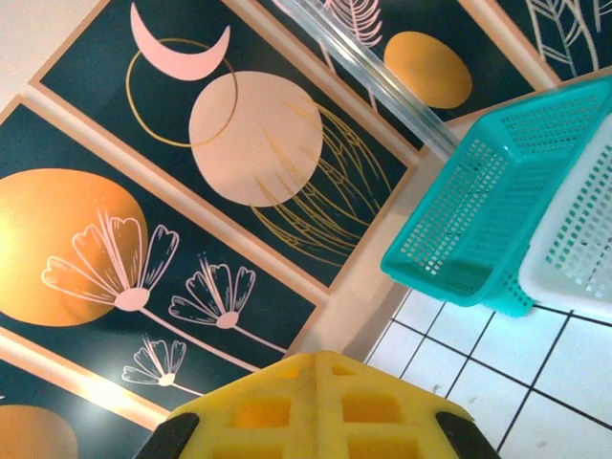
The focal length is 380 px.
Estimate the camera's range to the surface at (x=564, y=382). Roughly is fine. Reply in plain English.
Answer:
From the viewpoint of this photo, the surface at (x=564, y=382) is 0.41 metres away.
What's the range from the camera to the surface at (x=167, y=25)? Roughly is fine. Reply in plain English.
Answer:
In this image, the depth of the surface at (x=167, y=25) is roughly 0.64 metres.
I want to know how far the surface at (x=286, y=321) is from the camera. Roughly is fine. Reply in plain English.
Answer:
In camera coordinates, the surface at (x=286, y=321) has a depth of 0.74 metres.
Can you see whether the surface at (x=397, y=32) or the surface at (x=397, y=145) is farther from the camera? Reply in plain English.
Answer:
When the surface at (x=397, y=32) and the surface at (x=397, y=145) are compared by camera distance, the farther is the surface at (x=397, y=145).
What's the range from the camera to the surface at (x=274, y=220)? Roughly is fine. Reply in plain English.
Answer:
The estimated depth of the surface at (x=274, y=220) from the camera is 0.72 metres.
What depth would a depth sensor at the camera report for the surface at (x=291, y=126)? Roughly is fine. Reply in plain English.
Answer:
The z-distance from the camera to the surface at (x=291, y=126) is 0.72 metres.
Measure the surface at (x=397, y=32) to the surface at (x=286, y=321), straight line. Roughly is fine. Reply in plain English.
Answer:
The 3D distance between the surface at (x=397, y=32) and the surface at (x=286, y=321) comes to 0.56 metres.
